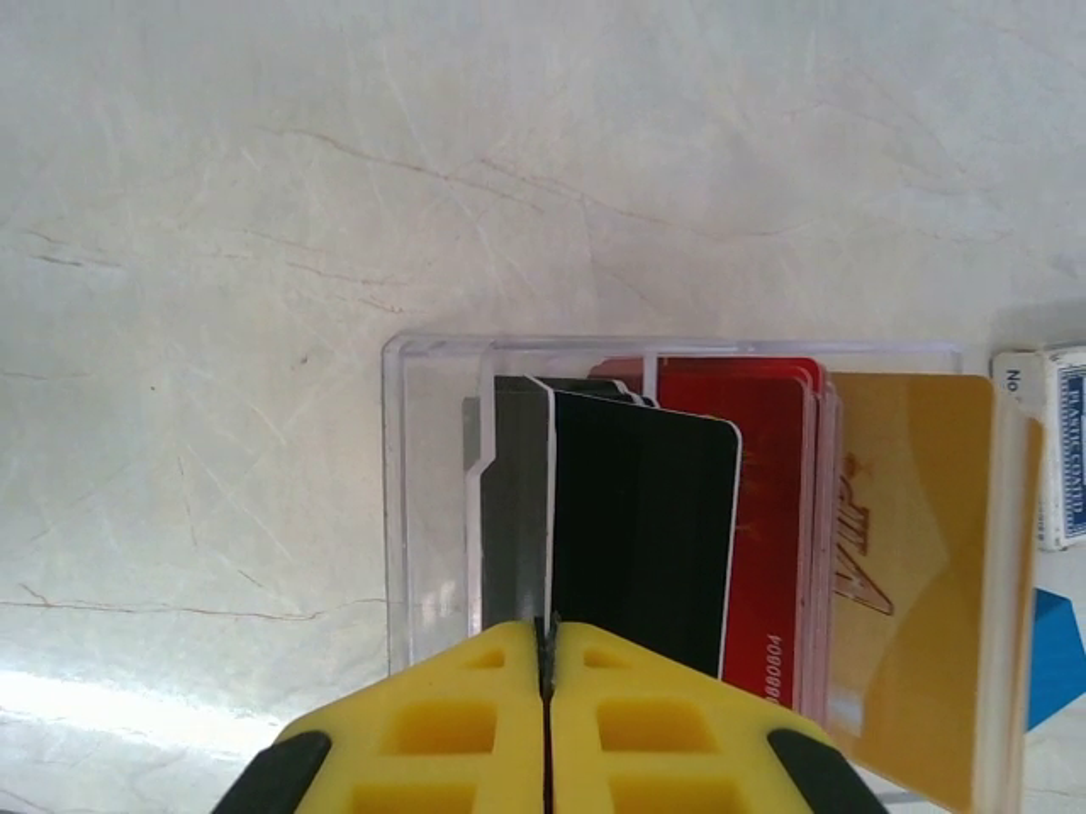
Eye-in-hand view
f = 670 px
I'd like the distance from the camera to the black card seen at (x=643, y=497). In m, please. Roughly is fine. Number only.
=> 0.11
